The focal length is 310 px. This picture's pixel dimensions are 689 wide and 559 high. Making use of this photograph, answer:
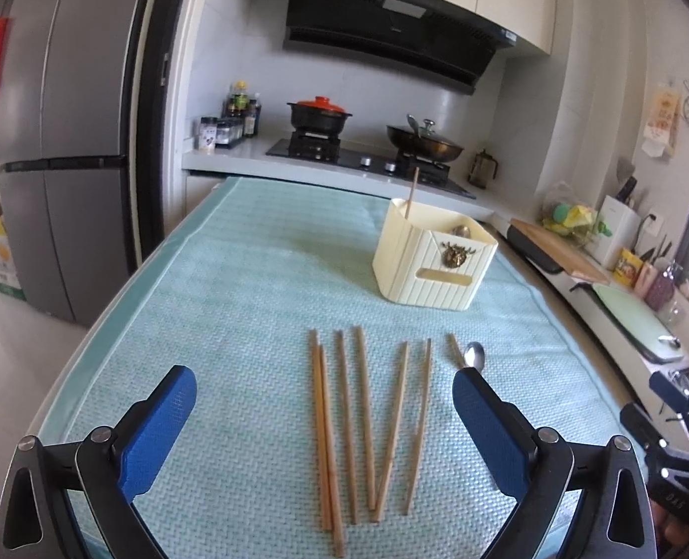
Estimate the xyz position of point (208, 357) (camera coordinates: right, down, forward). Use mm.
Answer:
(-143, 83, 296)

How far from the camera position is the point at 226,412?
248 millimetres

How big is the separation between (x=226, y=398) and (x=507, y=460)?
10.12 inches

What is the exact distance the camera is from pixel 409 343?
1.251ft

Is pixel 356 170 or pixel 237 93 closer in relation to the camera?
pixel 356 170

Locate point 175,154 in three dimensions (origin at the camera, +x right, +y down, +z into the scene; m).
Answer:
(-0.481, -0.363, 0.739)

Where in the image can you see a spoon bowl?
[462,233]

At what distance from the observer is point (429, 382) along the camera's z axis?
329 mm

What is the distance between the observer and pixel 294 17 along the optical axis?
2.914 ft

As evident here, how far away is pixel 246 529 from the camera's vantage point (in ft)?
0.528

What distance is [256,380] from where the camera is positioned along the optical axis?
28.9cm

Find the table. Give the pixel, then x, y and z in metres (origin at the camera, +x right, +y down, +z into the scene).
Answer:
(236, 300), at (-0.141, 0.028, 0.384)

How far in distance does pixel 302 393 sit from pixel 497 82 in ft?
5.468

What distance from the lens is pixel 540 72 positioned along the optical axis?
895mm

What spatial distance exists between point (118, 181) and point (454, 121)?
1456 millimetres

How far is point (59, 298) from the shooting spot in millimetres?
940

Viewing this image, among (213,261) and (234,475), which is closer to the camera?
(234,475)

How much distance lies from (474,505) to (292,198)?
0.736m

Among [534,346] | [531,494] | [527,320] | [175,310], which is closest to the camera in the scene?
[531,494]
